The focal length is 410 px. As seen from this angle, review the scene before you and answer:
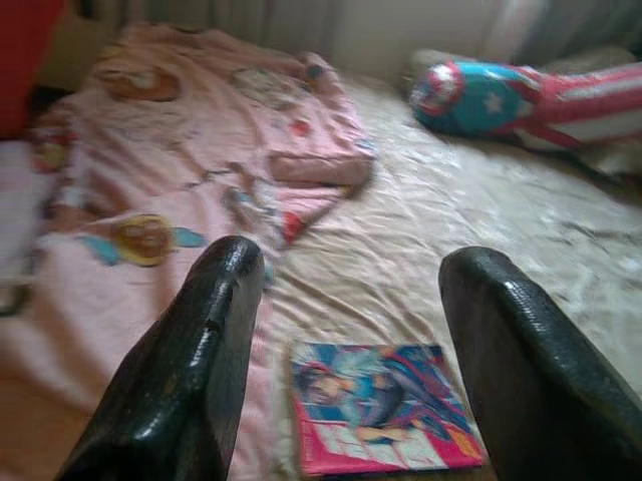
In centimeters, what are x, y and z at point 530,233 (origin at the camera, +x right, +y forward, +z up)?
(48.0, 93.2, 1.0)

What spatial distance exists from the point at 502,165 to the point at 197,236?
1.035m

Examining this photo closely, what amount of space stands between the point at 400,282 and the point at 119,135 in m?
0.536

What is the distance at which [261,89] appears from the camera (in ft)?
3.399

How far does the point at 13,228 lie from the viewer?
0.420 metres

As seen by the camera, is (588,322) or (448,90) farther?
(448,90)

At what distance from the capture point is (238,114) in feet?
2.904

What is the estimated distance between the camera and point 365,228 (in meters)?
0.741

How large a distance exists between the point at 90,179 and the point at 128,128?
19.1cm

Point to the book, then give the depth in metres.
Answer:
(376, 409), 0.445 metres

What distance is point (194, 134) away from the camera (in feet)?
2.537

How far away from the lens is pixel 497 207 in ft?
3.236

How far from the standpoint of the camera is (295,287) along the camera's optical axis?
1.856 ft

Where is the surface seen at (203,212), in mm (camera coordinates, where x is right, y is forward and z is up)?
(-162, 547, 34)

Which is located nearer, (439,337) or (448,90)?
(439,337)

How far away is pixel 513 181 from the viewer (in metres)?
1.154

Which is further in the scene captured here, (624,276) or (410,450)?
(624,276)

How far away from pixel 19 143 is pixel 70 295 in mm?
394
